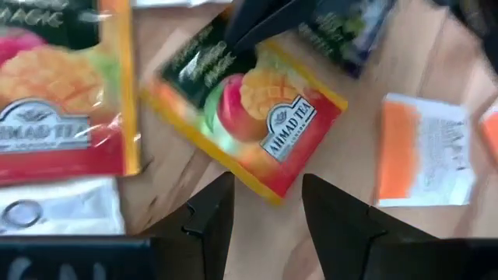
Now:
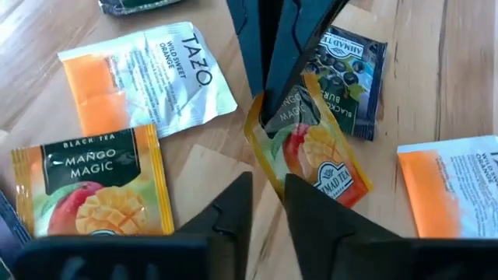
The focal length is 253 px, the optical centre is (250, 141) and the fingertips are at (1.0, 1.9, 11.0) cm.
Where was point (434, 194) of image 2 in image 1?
[405, 145]
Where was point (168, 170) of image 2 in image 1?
[139, 50]
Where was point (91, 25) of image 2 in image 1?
out of view
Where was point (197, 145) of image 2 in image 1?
[179, 31]
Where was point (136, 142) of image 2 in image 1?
[100, 0]
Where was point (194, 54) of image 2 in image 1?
out of view
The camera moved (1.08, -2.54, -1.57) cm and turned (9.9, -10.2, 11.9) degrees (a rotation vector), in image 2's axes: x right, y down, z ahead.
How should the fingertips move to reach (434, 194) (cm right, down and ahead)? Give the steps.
In image 1: (405, 145)
Lens distortion: small
Corrected for the turn = (405, 145) rotated by (-9.9, 10.2, -11.9) degrees = (478, 150)
Parallax in x = 478 - 434 = 44 px
Pixels from centre = 478 - 250 = 228 px
Depth = (focal length * move right - pixels from centre * move ahead) / parallax = (253 * 1.08 - 228 * (-1.57)) / 44 = (273.24 - (-357.96)) / 44 = 631.2 / 44 = 14.3 cm
Right of the camera = (x - centre x) * depth / focal length = (434 - 250) * 14.3 / 253 = 10.4 cm
Down from the camera = (y - centre y) * depth / focal length = (194 - 141) * 14.3 / 253 = 3.0 cm
From the fingertips = (right, down, depth) - fingertips = (10.4, 3.0, 14.3) - (1.0, 1.9, 11.0) = (9.4, 1.1, 3.3) cm
If I closed now, would that point be between the fingertips? no
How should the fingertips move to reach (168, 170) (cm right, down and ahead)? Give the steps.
In image 1: (139, 50)
Lens distortion: small
Corrected for the turn = (139, 50) rotated by (-9.9, 10.2, -11.9) degrees = (182, 118)
Parallax in y = 118 - 170 = -52 px
Pixels from centre = 118 - 141 = -23 px
Depth = (focal length * move down - pixels from centre * move ahead) / parallax = (253 * (-2.54) - (-23) * (-1.57)) / (-52) = (-642.62 - 36.11) / (-52) = -678.73 / (-52) = 13.1 cm
Right of the camera = (x - centre x) * depth / focal length = (168 - 250) * 13.1 / 253 = -4.2 cm
Down from the camera = (y - centre y) * depth / focal length = (170 - 141) * 13.1 / 253 = 1.5 cm
From the fingertips = (right, down, depth) - fingertips = (-4.2, 1.5, 13.1) - (1.0, 1.9, 11.0) = (-5.2, -0.4, 2.1) cm
If I closed now, would that point be between the fingertips? no
